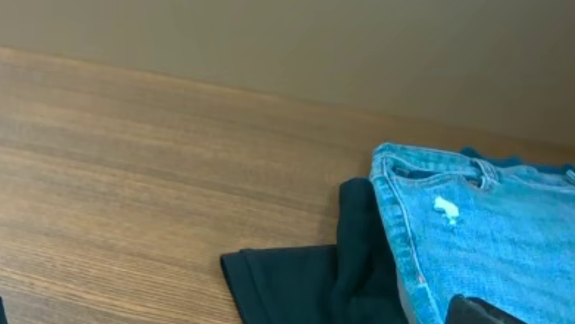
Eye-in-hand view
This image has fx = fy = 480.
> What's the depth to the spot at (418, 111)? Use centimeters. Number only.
62.5
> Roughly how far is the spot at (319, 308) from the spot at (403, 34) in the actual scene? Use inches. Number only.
14.4
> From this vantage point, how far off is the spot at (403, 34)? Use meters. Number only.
0.573
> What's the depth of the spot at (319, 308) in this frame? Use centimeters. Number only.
32.6
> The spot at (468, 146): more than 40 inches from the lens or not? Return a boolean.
false
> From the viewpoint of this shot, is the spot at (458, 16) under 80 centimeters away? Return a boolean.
true
